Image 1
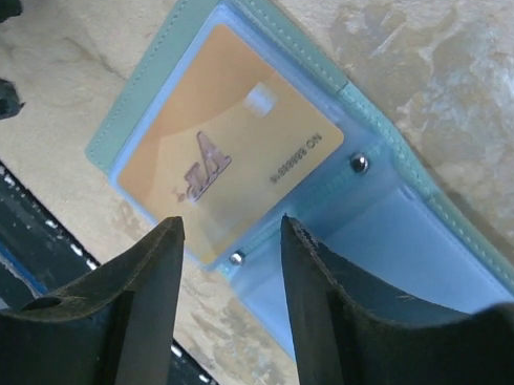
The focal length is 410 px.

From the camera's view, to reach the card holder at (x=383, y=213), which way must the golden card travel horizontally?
right
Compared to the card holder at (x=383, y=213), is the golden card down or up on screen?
up
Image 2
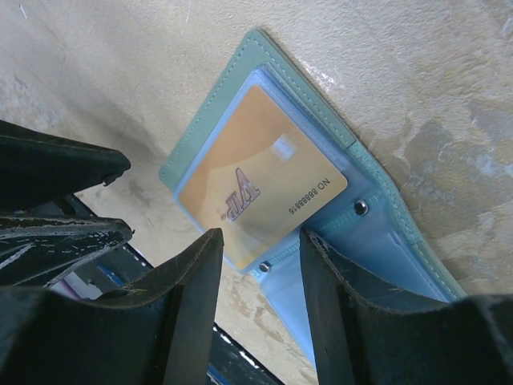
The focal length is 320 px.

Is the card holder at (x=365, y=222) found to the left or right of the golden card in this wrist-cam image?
right
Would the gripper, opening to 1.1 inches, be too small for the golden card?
yes
